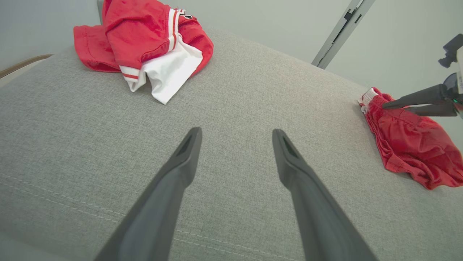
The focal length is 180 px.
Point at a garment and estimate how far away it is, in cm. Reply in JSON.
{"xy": [150, 42], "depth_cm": 24.1}
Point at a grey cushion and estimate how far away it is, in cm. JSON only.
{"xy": [90, 136], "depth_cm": 18.1}
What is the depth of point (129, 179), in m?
0.172
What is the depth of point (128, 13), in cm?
24.7
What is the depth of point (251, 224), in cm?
18.1
